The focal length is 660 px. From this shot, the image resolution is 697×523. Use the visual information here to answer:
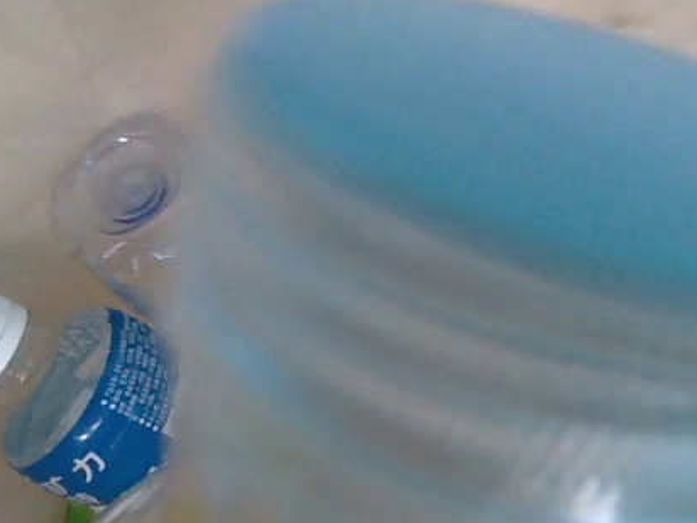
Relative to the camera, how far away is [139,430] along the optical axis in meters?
0.184

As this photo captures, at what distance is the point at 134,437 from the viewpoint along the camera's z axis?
18.3 cm

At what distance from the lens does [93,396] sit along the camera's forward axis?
18.1cm

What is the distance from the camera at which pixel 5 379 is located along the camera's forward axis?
189 millimetres

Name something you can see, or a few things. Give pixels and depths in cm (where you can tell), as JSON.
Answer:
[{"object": "blurred clear blue-topped bottle", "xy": [476, 327]}, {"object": "blue-label bottle", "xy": [78, 395], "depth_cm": 18.3}]

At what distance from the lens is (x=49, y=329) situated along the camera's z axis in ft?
0.656
